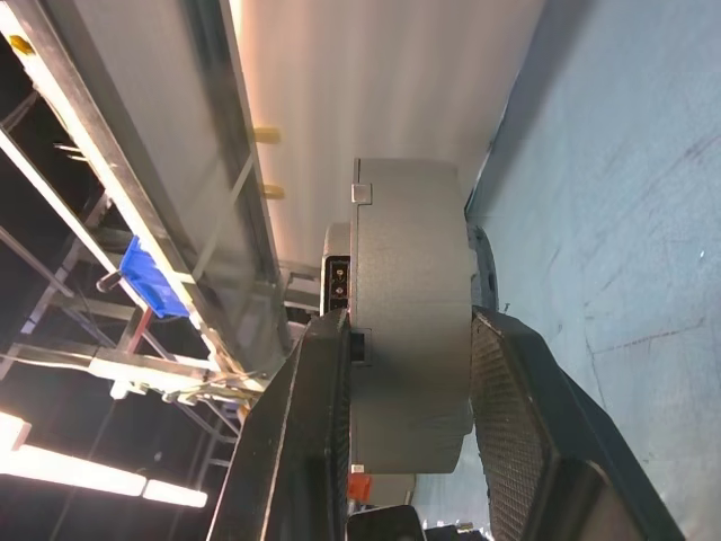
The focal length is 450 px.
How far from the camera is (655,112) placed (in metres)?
0.26

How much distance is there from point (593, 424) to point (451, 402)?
0.113ft

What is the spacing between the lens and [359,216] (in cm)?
10.3

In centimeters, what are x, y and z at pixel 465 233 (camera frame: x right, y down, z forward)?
(2.5, -0.9, 9.9)

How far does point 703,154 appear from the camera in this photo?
0.21 metres

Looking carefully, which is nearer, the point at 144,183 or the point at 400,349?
the point at 400,349

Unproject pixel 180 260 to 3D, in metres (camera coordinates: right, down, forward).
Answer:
(-0.234, -0.015, 0.597)

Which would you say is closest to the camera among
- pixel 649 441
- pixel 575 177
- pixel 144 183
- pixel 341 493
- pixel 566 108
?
pixel 341 493

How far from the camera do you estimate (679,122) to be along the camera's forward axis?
23.1 cm

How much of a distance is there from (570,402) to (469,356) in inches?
1.05

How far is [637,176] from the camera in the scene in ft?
0.86

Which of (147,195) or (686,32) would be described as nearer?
(686,32)

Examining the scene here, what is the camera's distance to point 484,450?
0.08m

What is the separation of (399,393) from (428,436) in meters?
0.01

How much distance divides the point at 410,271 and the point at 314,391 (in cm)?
3.7

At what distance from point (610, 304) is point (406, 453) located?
0.21 meters

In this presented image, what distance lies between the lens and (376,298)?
93 millimetres

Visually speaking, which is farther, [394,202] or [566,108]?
[566,108]

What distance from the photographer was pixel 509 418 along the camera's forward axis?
0.07 metres

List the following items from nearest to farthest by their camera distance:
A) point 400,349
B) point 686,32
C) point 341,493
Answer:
point 341,493
point 400,349
point 686,32

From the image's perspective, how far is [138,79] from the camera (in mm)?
430

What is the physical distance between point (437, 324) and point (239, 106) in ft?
2.19

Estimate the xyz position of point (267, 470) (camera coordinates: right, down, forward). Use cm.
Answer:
(-1.2, 2.7, 6.0)
